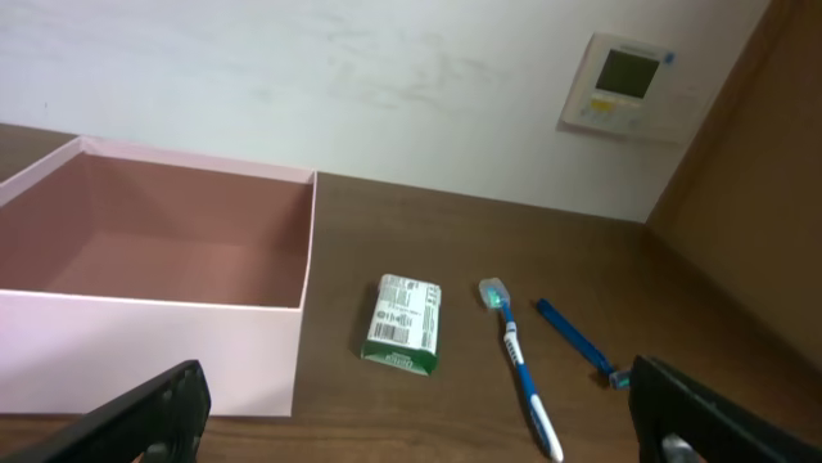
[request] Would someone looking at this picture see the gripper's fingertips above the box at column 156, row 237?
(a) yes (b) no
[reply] b
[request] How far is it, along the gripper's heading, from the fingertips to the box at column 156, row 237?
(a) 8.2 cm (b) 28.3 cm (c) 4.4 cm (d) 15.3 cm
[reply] b
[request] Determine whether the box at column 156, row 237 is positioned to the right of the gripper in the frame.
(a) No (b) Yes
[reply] a
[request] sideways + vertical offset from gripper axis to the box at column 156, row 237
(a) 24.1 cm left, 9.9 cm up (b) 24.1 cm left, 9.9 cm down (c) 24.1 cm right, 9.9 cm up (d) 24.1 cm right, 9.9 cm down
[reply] b
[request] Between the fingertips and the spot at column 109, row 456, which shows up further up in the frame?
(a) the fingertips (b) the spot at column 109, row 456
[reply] a
